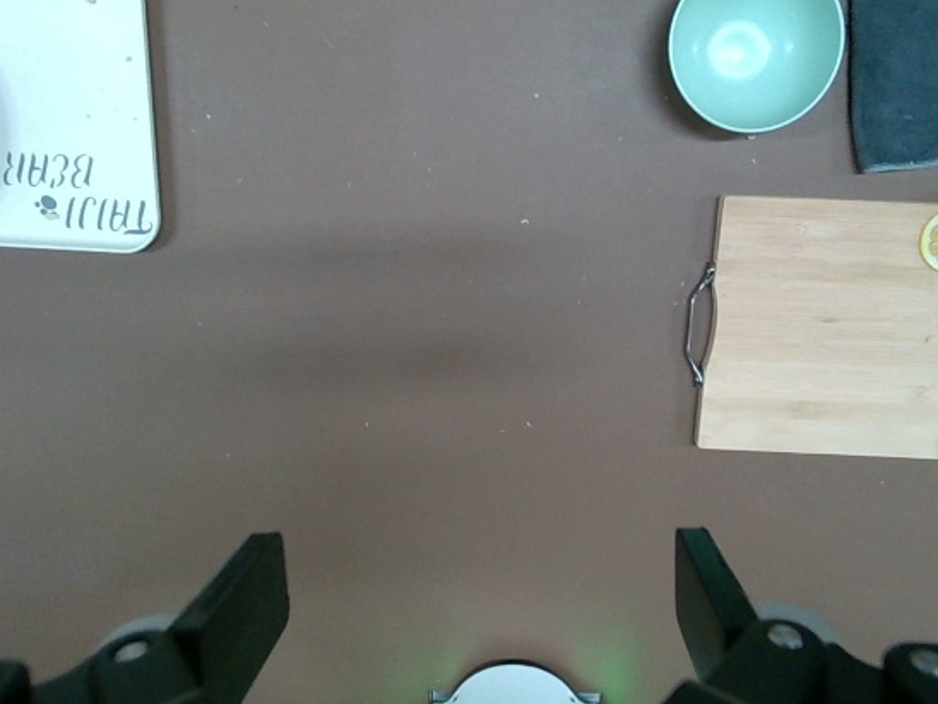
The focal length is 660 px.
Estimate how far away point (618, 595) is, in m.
0.679
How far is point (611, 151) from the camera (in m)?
0.576
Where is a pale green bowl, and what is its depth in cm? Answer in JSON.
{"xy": [755, 47], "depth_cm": 53.9}
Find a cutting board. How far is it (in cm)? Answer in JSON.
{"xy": [843, 340], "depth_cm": 59.8}
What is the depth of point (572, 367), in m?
0.624
